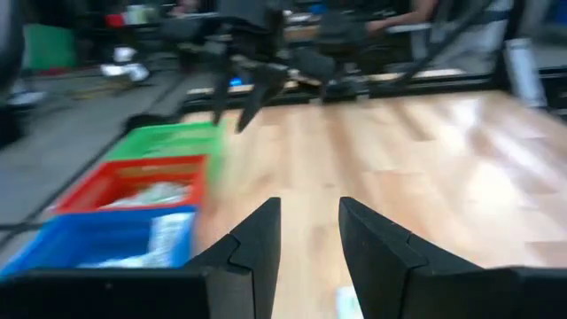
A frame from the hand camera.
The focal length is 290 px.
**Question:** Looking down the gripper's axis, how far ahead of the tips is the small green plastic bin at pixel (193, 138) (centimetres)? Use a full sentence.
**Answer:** The approach depth from the fingertips to the small green plastic bin at pixel (193, 138) is about 38.3 cm.

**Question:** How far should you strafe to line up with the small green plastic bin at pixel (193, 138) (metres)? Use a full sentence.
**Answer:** With respect to the gripper tips, the lateral displacement of the small green plastic bin at pixel (193, 138) is 0.170 m left.

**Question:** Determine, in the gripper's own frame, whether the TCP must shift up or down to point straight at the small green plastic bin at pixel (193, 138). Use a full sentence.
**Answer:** In the gripper's own frame, the vertical direction toward the small green plastic bin at pixel (193, 138) is down.

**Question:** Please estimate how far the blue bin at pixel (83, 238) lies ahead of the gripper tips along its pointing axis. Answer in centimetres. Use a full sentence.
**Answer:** Ignoring sideways offset, the blue bin at pixel (83, 238) is ahead of the fingertips along the tool axis by 17.2 cm.

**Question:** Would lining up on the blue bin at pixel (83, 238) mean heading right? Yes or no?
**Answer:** no

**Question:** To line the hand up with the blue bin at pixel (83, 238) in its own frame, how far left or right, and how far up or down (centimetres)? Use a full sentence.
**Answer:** In gripper coordinates, pointing the fingers straight at the blue bin at pixel (83, 238) calls for a shift of 23.6 cm left and 13.3 cm down.

